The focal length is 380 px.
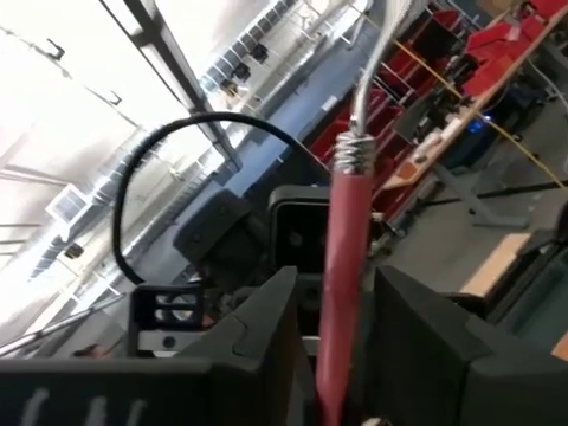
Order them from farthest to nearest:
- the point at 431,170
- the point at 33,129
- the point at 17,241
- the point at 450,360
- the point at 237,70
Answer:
the point at 237,70
the point at 17,241
the point at 33,129
the point at 431,170
the point at 450,360

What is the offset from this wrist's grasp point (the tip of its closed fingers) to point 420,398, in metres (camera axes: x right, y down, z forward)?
(0.013, 0.018, -0.034)

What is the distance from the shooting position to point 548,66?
124.77 inches

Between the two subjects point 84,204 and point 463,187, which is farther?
point 84,204

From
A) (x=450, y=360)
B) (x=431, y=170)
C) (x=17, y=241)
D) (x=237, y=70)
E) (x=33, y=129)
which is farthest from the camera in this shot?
(x=237, y=70)

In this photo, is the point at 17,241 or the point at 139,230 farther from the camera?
the point at 139,230

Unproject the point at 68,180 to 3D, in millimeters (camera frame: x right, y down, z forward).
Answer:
(-2218, -335, 4005)

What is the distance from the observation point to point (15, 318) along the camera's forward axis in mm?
4494

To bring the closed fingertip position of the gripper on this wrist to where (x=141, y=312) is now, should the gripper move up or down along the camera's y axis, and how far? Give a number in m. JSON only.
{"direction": "down", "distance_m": 0.031}

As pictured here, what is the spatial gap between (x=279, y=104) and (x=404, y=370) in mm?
5187

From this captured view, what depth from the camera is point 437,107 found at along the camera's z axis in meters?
2.733

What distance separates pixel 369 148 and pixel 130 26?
222.0 centimetres

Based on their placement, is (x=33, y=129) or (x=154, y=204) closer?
(x=33, y=129)

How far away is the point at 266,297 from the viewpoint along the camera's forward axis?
8.3 centimetres

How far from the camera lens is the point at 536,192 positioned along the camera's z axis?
2.681m

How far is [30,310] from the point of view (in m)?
4.582

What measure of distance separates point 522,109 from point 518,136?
1.554 ft

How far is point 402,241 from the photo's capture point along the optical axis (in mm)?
4478

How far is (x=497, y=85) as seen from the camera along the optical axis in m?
2.467

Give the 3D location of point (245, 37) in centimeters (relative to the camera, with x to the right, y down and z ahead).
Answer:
(-44.3, -204.0, 447.0)

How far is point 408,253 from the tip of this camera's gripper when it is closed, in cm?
412.4

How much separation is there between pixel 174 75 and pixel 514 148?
3040 mm

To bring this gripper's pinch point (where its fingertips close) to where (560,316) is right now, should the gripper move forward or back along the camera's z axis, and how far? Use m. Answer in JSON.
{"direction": "forward", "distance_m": 0.392}

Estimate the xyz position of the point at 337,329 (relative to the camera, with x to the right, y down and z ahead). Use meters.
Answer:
(0.015, 0.031, 0.103)

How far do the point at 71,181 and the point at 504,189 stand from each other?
4159 mm

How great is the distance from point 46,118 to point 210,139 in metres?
1.890

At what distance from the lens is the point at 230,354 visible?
0.195 ft
